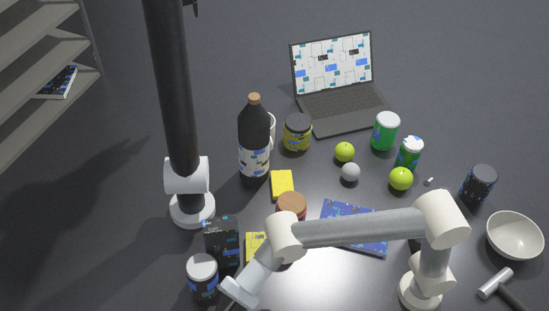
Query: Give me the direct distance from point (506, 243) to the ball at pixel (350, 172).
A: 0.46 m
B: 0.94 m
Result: A
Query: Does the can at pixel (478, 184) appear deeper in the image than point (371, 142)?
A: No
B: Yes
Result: A
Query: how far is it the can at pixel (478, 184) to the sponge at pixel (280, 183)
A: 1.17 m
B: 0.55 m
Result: B
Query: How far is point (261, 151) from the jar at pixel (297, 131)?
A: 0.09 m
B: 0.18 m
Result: B
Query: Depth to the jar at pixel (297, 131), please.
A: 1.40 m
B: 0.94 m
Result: A
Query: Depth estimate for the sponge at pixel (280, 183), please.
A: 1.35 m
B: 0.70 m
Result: A
